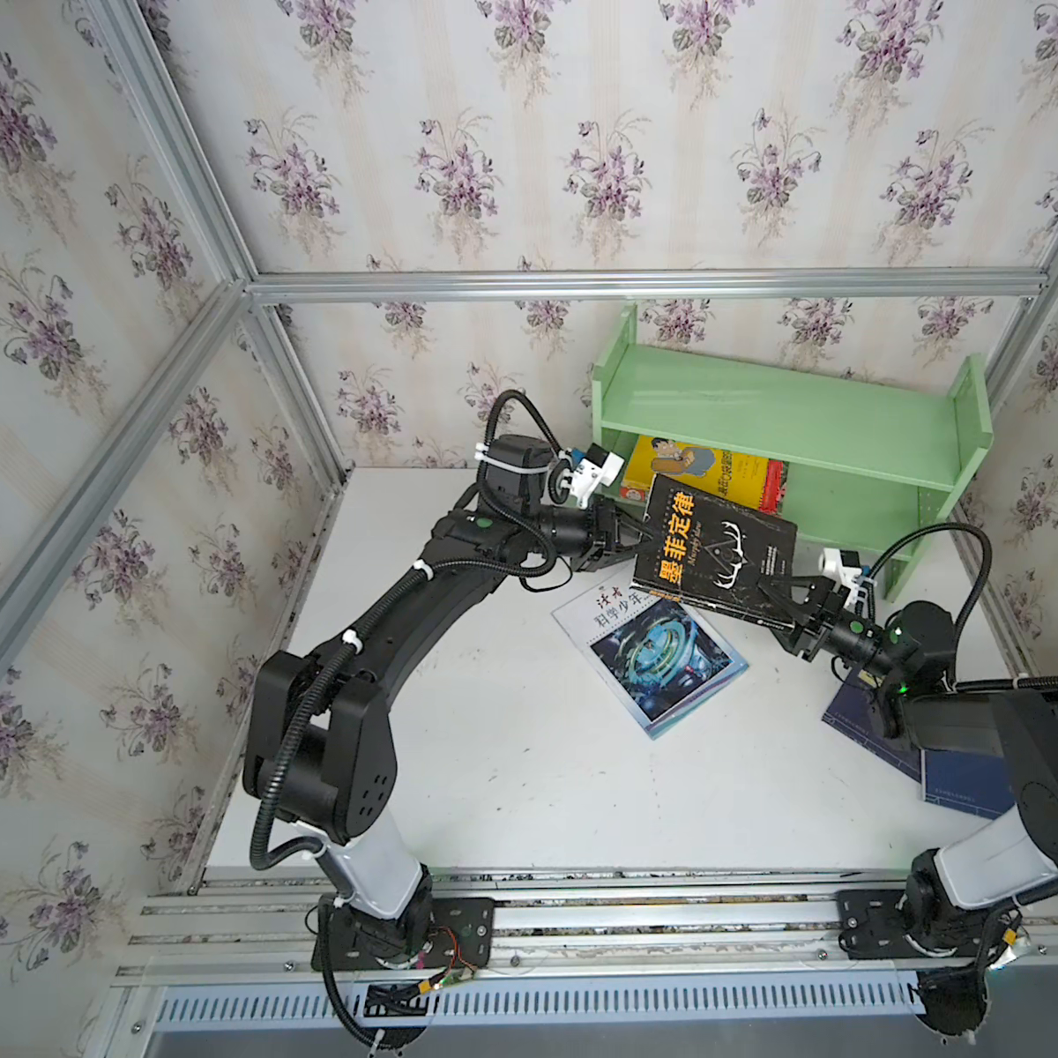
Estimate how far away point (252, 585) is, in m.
1.01
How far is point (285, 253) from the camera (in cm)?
99.8
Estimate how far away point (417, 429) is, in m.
1.20
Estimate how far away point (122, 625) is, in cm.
74.6
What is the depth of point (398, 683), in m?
0.51
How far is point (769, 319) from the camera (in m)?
1.09
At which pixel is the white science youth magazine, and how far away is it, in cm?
(666, 662), 96.9 cm
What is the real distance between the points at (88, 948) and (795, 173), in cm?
127.1
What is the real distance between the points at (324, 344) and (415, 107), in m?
0.43
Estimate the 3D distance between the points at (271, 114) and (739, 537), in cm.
83.1
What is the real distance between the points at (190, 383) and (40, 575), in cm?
31.5
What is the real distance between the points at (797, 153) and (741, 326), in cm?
26.7
